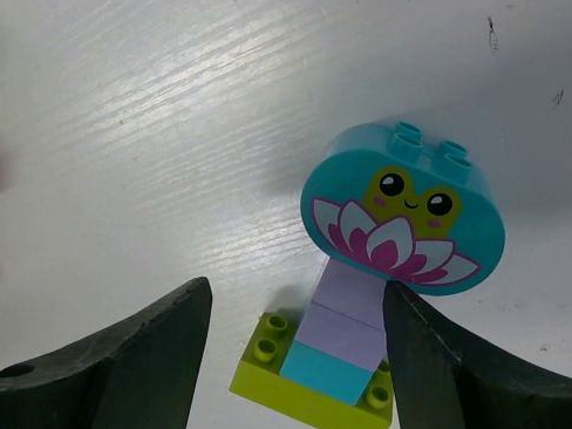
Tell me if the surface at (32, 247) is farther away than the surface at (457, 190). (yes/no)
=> yes
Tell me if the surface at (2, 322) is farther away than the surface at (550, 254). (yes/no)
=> yes
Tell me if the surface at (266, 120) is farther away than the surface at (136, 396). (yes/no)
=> yes
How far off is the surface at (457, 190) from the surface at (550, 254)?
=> 6.2 centimeters
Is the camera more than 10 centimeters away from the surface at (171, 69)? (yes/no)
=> yes
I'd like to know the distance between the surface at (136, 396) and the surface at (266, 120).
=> 10.4 centimeters
